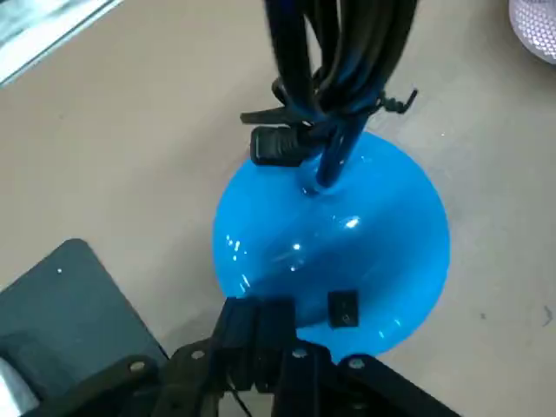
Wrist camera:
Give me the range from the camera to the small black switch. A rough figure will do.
roughly 17 cm
